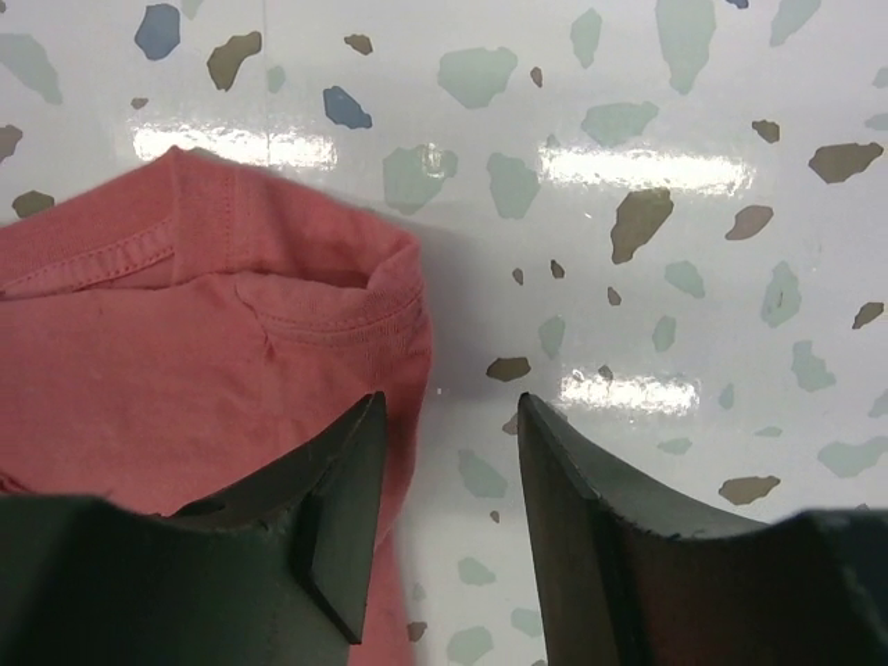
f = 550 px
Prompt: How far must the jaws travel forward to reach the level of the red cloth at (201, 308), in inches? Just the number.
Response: 1.2

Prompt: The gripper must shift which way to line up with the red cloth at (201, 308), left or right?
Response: left

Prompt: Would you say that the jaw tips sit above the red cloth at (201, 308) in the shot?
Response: no

